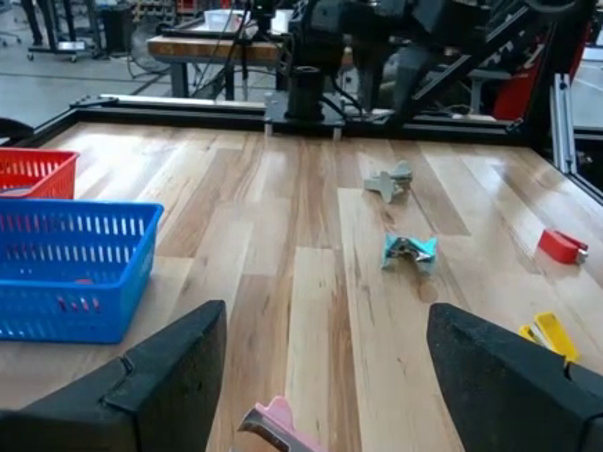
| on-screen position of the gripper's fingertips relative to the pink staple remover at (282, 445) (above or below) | above |
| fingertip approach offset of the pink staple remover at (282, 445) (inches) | 3 |
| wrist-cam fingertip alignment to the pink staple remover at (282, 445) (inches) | left 1, down 5 |
